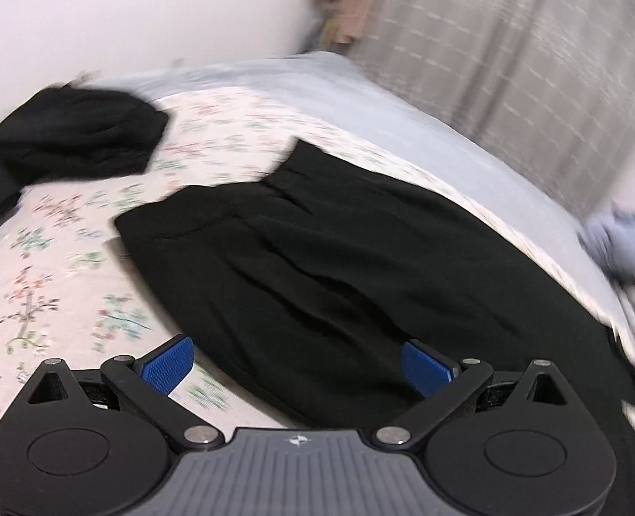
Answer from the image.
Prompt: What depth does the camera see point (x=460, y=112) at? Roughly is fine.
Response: ~1900 millimeters.

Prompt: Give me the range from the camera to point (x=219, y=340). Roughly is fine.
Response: ~201 millimeters.

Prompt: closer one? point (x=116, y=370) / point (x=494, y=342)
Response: Point (x=116, y=370).

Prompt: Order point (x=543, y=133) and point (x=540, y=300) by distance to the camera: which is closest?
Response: Point (x=540, y=300).

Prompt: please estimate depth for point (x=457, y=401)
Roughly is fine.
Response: ~70 millimeters.

